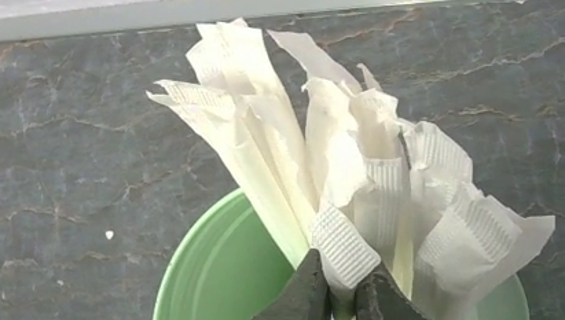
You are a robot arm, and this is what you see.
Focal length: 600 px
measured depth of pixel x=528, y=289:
28.6cm
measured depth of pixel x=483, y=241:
10.3cm
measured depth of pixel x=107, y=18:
47.8cm
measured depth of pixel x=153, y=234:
41.2cm
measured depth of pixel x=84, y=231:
44.3cm
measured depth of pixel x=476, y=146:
31.5cm
